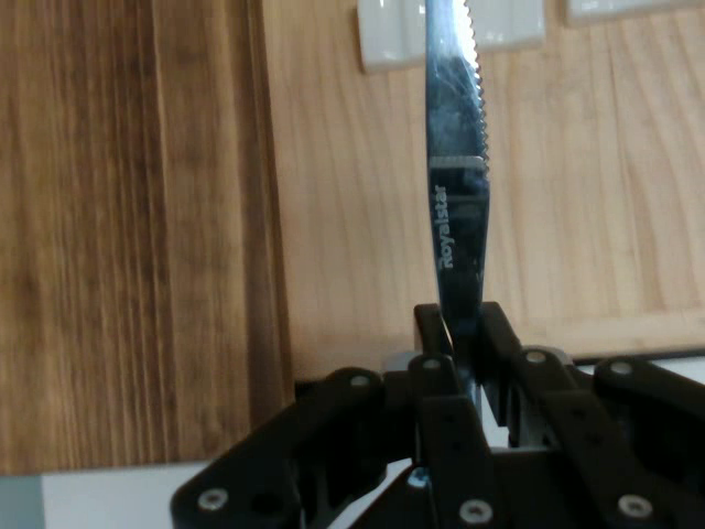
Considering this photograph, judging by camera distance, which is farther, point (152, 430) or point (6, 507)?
point (6, 507)

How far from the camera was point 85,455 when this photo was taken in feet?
0.98

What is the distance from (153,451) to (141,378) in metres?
0.03

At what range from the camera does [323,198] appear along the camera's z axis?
40.1 cm

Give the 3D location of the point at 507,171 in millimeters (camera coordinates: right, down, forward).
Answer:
(88, -53, 380)

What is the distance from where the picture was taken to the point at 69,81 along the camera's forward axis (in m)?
0.32

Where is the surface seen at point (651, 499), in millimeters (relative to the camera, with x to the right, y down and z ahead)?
(41, 33, 93)

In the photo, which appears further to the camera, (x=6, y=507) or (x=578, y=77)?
(x=6, y=507)

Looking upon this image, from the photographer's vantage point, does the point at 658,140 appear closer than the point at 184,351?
No

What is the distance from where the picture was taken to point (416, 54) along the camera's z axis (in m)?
0.39

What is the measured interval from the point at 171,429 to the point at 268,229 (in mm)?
97

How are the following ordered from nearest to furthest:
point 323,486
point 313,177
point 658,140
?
point 323,486 < point 658,140 < point 313,177

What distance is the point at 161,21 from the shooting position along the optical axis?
12.46 inches

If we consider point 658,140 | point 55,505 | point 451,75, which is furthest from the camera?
point 55,505

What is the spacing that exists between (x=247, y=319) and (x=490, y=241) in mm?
158

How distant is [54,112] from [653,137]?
12.19 inches

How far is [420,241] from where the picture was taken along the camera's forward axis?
1.266 ft

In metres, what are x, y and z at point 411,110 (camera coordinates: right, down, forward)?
(0.034, -0.090, 0.394)

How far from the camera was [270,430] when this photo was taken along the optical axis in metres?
0.13

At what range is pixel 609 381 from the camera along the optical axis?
14.0 centimetres

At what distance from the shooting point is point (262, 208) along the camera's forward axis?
29.6cm

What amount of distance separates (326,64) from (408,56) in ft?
0.18
